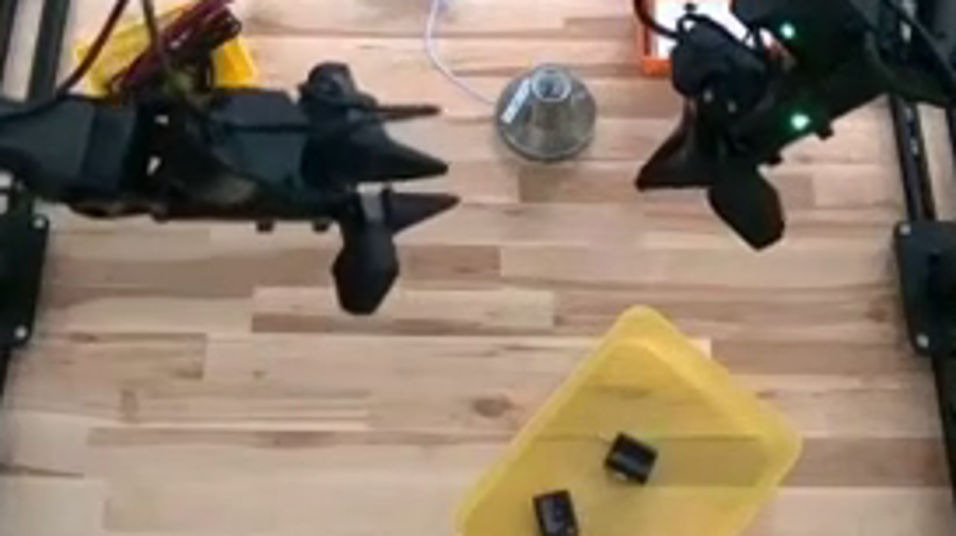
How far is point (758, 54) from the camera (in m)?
0.783
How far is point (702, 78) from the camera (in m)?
0.736
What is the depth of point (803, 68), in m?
0.755
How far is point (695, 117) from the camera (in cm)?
81.1
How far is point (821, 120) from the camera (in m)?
0.760
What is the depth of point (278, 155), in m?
0.674
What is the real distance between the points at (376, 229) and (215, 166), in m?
0.126
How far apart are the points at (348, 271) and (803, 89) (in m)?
0.330
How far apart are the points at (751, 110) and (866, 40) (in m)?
0.091
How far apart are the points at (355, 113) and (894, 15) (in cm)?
34.8
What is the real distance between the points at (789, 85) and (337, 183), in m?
0.310
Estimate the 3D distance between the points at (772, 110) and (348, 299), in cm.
31.6
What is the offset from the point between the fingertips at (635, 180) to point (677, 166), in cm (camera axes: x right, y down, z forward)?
2.5, -1.2, -3.1
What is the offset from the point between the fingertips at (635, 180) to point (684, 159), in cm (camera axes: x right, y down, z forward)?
2.8, -1.7, -4.5
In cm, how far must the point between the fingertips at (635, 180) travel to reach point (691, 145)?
7.9
